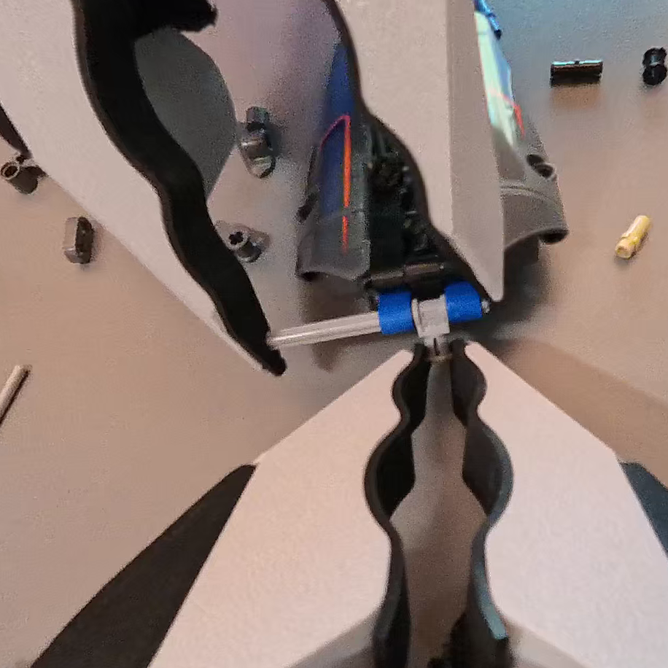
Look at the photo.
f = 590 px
Say how much deeper the spot at pixel <172, 372> sits than the spot at pixel <538, 580>. Answer in a sentence.
Answer:
Seen from the camera, the spot at pixel <172, 372> lies further off than the spot at pixel <538, 580> by about 0.118 meters.
How far is the spot at pixel <538, 580> located from the spot at pixel <300, 289>? Answer in a sentence.
Answer:
The distance from the spot at pixel <538, 580> to the spot at pixel <300, 289> is 0.130 meters.
Does the spot at pixel <612, 655> or the spot at pixel <476, 251> sit farther from the camera? Answer in a sentence.
Answer:
In terms of distance to the camera, between the spot at pixel <612, 655> and the spot at pixel <476, 251> the larger belongs to the spot at pixel <476, 251>.
Where along the depth axis is the spot at pixel <203, 510>, counting from the camera? Answer in a sentence.
Answer:
In this image, the depth of the spot at pixel <203, 510> is roughly 0.088 meters.
